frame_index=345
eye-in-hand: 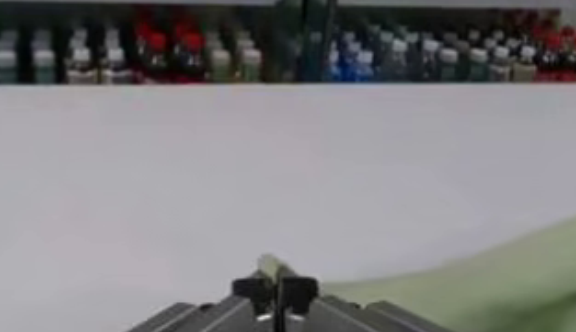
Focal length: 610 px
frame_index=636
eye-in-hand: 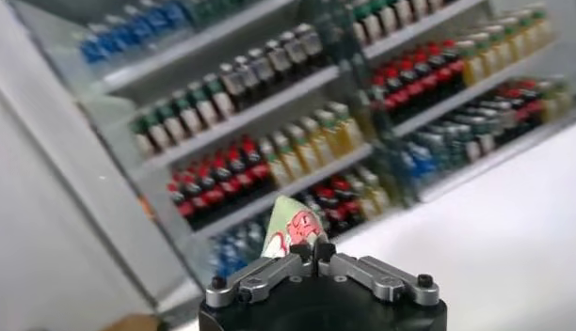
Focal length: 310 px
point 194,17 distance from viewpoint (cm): 120.7
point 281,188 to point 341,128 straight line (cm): 37.5
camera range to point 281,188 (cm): 136.5
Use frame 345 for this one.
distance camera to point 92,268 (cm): 31.4
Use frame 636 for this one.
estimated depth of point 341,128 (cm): 135.9
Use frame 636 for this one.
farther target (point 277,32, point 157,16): point 277,32
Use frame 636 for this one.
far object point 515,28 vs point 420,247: point 515,28
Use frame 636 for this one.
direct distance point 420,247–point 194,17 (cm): 114.0
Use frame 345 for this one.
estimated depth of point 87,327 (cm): 27.9
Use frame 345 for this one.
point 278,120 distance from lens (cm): 49.3
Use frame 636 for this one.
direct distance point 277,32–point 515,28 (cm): 106.2
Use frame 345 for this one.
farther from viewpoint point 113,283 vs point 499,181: point 499,181
